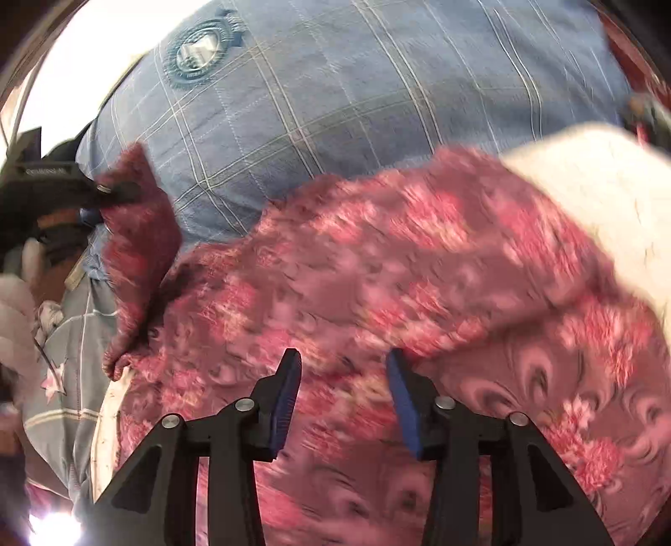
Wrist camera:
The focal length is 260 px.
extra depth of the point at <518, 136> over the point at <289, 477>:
12.7 cm
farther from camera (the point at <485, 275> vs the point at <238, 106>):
the point at <238, 106>
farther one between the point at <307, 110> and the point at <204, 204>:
the point at <204, 204>
